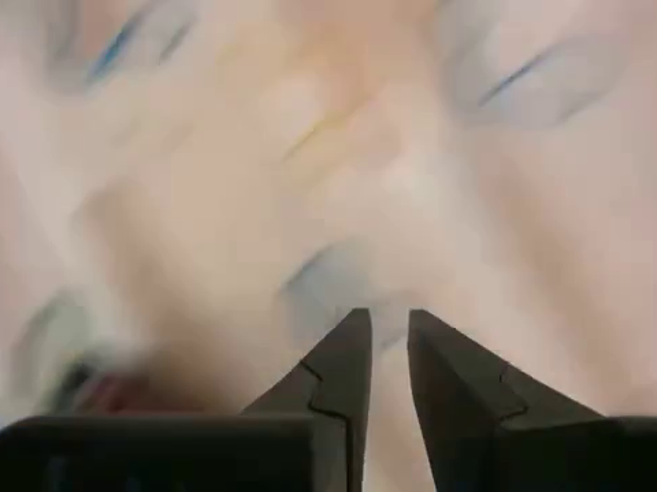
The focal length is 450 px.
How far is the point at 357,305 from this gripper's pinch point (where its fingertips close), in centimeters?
16.4

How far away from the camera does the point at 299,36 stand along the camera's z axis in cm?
27.6

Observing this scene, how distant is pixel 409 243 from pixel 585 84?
0.15 m

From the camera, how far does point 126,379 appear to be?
10.94 inches

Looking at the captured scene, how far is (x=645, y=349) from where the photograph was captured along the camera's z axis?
26.2cm

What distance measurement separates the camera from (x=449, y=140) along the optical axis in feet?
0.89

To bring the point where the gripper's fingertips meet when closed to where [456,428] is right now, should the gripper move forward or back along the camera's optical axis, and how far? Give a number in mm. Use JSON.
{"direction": "back", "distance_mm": 36}

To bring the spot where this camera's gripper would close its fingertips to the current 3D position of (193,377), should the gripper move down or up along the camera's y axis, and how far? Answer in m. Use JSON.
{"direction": "down", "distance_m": 0.062}

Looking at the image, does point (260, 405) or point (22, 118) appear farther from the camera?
point (22, 118)

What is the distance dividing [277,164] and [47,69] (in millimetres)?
156

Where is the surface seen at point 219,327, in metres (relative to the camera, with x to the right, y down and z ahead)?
(-0.066, 0.050, 0.276)

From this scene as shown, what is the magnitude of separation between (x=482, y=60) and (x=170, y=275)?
9.17 inches

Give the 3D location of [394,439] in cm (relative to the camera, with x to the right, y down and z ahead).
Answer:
(4.1, 11.8, 26.9)

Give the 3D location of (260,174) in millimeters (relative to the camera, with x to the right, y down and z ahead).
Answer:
(-41, -44, 276)

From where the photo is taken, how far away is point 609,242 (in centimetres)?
26.5

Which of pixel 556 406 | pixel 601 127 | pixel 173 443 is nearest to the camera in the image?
pixel 173 443

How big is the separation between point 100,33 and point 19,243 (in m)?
0.14

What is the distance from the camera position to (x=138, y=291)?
0.28 metres

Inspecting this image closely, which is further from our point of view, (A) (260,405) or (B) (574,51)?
(B) (574,51)

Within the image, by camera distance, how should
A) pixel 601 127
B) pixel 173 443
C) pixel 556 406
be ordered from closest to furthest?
pixel 173 443 → pixel 556 406 → pixel 601 127

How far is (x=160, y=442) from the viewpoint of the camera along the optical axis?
0.04 m

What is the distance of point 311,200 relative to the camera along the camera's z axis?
0.27 m

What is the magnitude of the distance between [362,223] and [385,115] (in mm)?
68

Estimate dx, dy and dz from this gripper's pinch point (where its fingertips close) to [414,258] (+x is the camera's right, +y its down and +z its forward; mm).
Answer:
(37, -11, 162)

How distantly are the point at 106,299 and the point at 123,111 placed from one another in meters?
0.12

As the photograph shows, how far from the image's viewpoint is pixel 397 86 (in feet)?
0.90

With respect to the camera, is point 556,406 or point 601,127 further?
point 601,127
